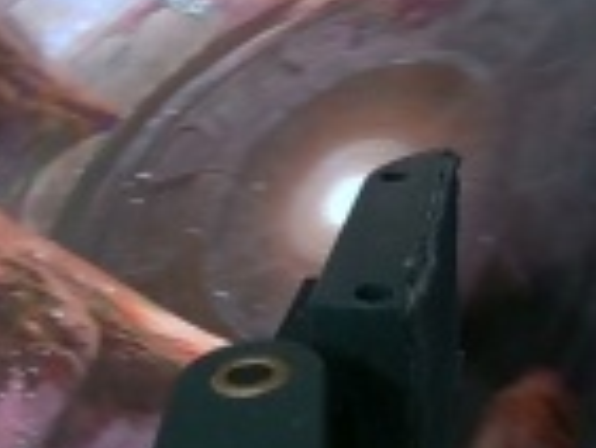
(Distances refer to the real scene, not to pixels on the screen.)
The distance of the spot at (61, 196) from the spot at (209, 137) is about 26 mm.
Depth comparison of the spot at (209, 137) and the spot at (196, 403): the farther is the spot at (209, 137).
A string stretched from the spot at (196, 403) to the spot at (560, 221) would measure 67 mm.
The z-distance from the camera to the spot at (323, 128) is 149 mm.
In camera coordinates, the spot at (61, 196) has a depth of 163 mm.
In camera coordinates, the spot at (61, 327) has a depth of 153 mm.
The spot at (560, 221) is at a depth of 121 mm.
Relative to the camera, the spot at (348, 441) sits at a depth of 76 mm.
